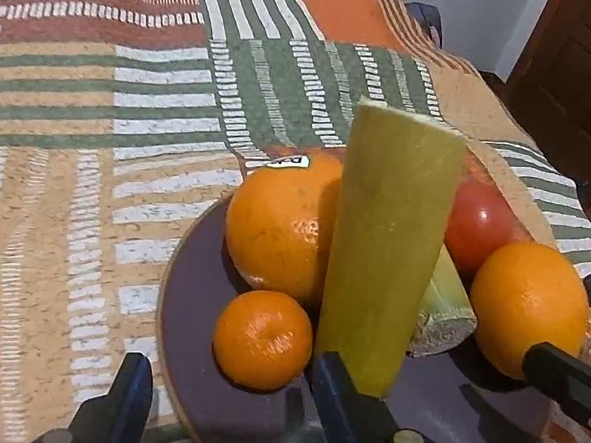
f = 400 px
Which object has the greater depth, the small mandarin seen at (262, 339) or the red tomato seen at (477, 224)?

From the camera's viewpoint, the farther of the small mandarin seen at (262, 339) and the red tomato seen at (477, 224) is the red tomato.

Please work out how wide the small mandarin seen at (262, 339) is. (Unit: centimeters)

Side to side, the width of the small mandarin seen at (262, 339) is about 3.6 cm.

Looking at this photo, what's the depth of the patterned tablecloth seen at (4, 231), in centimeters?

The patterned tablecloth seen at (4, 231) is at a depth of 19.3 cm.

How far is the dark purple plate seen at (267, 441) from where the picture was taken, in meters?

From the lens, the dark purple plate seen at (267, 441) is about 0.139 m away.

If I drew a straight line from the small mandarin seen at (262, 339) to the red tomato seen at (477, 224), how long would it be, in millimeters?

Measured in 3D, the distance from the small mandarin seen at (262, 339) to the red tomato seen at (477, 224) is 120 mm.

